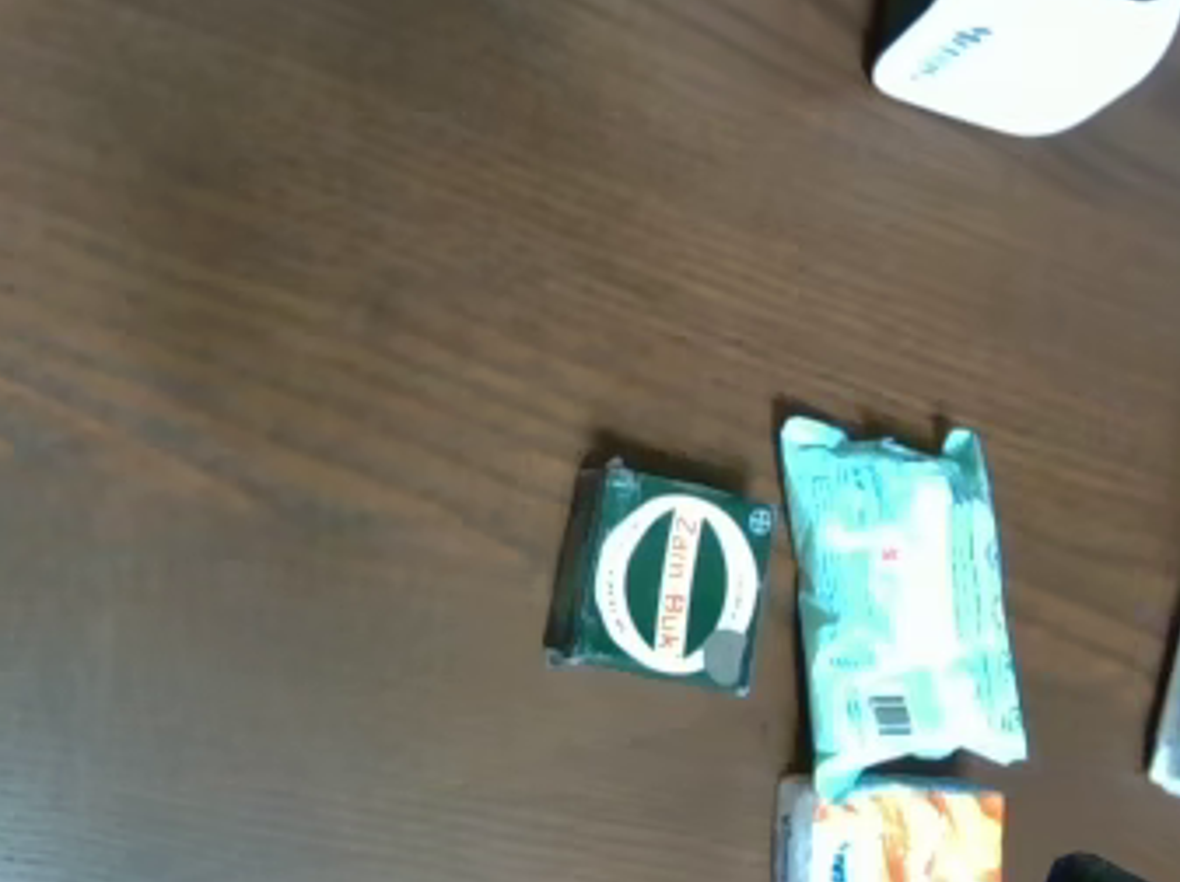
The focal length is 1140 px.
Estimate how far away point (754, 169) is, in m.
0.40
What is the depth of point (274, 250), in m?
0.35
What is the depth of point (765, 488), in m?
0.40
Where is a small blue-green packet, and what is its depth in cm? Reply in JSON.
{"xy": [901, 617], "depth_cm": 37.4}
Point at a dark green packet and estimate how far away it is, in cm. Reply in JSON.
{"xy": [667, 540], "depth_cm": 35.8}
